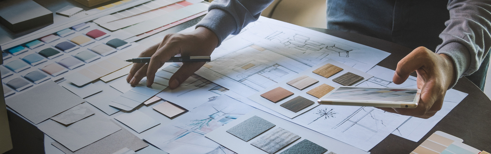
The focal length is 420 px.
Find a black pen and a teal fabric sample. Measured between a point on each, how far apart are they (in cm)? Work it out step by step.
Black pen: at (173, 59), depth ≈ 77.6 cm
Teal fabric sample: at (250, 128), depth ≈ 62.7 cm
Gap across the image ≈ 17.6 cm
Depth gap = 77.6 − 62.7 = 14.9 cm
Total distance = √(gap across the image² + depth gap²) = √(17.6² + 14.9²) = 23.1 cm
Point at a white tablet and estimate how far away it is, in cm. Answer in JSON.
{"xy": [372, 96], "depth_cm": 57.3}
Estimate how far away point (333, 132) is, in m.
0.62
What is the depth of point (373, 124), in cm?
63.7
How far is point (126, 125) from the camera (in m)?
0.63
